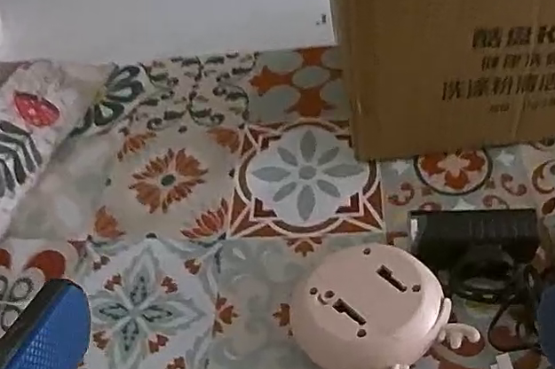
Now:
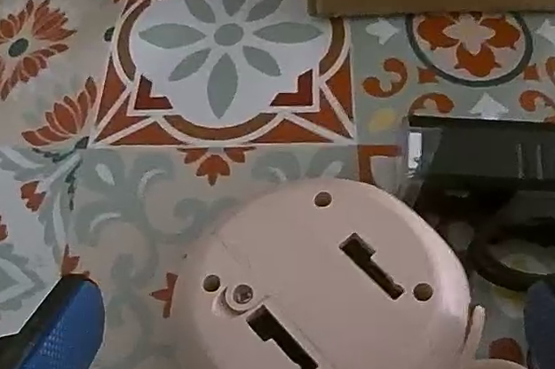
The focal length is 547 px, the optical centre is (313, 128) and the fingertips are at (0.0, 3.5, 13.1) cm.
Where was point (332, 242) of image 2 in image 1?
[372, 270]
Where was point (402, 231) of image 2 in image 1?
[407, 264]
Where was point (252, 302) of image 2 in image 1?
[333, 297]
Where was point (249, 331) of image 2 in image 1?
[333, 309]
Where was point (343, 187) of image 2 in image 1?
[377, 246]
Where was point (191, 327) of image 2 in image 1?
[303, 312]
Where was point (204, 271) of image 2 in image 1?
[308, 287]
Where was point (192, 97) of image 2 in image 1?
[288, 209]
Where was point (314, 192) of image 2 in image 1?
[362, 248]
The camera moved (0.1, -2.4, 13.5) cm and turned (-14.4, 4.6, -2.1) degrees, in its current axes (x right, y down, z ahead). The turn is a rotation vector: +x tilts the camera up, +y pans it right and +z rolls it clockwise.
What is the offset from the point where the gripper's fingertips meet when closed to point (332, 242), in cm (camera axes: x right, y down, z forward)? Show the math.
In image 1: (372, 270)
Lens distortion: small
Without the rotation = (372, 270) rotated by (14.4, -4.6, 2.1) degrees = (324, 130)
Parallax in y = 130 - 242 = -112 px
Pixels from centre = 130 - 128 = 2 px
Depth = (focal length * move down - pixels from centre * move ahead) / parallax = (547 * (-2.4) - 2 * 13.5) / (-112) = (-1312.8 - 27) / (-112) = -1339.8 / (-112) = 12.0 cm
Right of the camera = (x - centre x) * depth / focal length = (332 - 313) * 12.0 / 547 = 0.4 cm
Down from the camera = (y - centre y) * depth / focal length = (242 - 128) * 12.0 / 547 = 2.5 cm
Offset = (right, down, depth) - fingertips = (0.4, 2.5, 12.0) - (0.0, 3.5, 13.1) = (0.4, -1.0, -1.1) cm
Between the fingers? maybe
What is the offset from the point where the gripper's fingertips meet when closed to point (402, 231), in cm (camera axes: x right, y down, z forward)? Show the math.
In image 1: (407, 264)
Lens distortion: small
Without the rotation = (407, 264) rotated by (14.4, -4.6, 2.1) degrees = (358, 126)
Parallax in y = 126 - 231 = -105 px
Pixels from centre = 126 - 128 = -2 px
Depth = (focal length * move down - pixels from centre * move ahead) / parallax = (547 * (-2.4) - (-2) * 13.5) / (-105) = (-1312.8 - (-27)) / (-105) = -1285.8 / (-105) = 12.2 cm
Right of the camera = (x - centre x) * depth / focal length = (402 - 313) * 12.2 / 547 = 2.0 cm
Down from the camera = (y - centre y) * depth / focal length = (231 - 128) * 12.2 / 547 = 2.3 cm
Offset = (right, down, depth) - fingertips = (2.0, 2.3, 12.2) - (0.0, 3.5, 13.1) = (2.0, -1.2, -0.9) cm
Between the fingers? maybe
